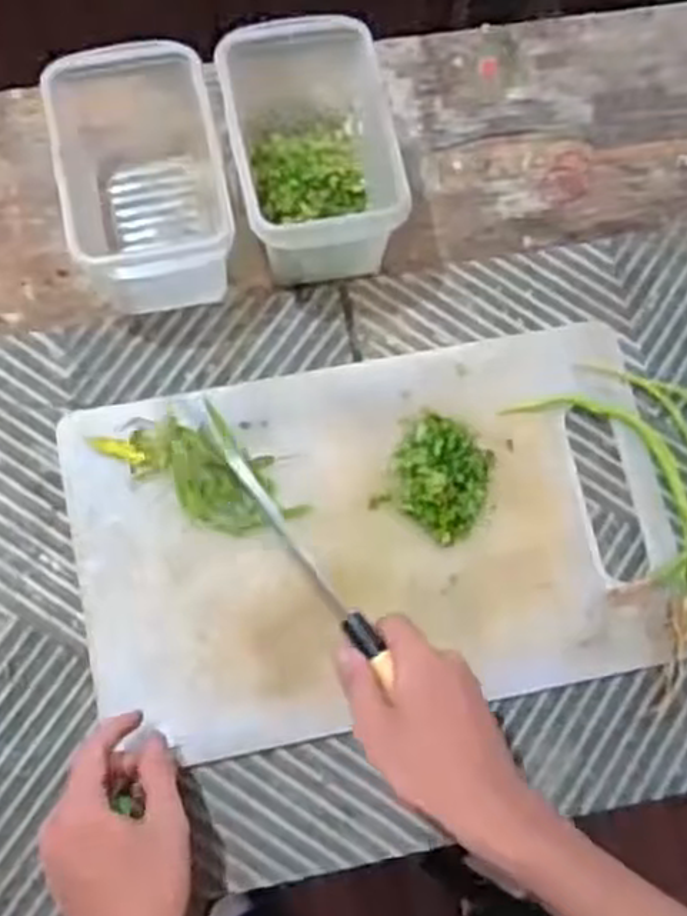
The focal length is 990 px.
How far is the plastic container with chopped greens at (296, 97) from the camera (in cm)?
69.2
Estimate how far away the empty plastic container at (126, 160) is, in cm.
67.5
